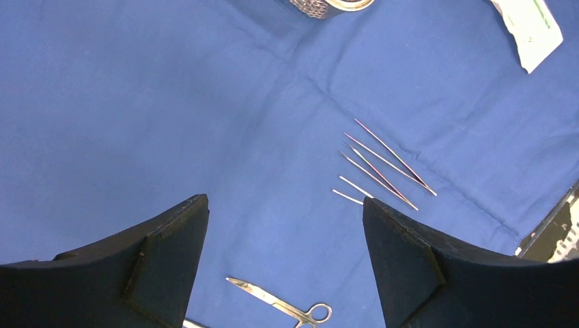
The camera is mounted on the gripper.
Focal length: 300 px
Depth reading at the point at (507, 184)? Measure in mm. Say it as you would aloud.
three hundred fifty-four millimetres

Could you estimate how far the point at (472, 70) is from the camera? Measure in mm. Say it as you would aloud.
three hundred eleven millimetres

So how far away from us is the point at (458, 264) in this picture? Measure in mm. Say it as you would aloud.
sixty-six millimetres

Estimate the camera's range to the point at (337, 100). Measure in mm. Say it as you would aloud.
two hundred ninety-two millimetres

The point at (87, 218) is how far from the camera? Measure in mm. Say it as you would aloud.
two hundred seventy-three millimetres

Can you tell how far the point at (151, 96) is from the camera? Measure in mm. Say it as you would aloud.
two hundred fifty-nine millimetres

For this image, determine the depth of the point at (389, 31). Measure in mm. Say it as you would aloud.
two hundred eighty-five millimetres

What's the as-the-crow-flies distance from the point at (87, 218) to the point at (458, 264)? Measure in mm. Say it as you would aloud.
three hundred eight millimetres

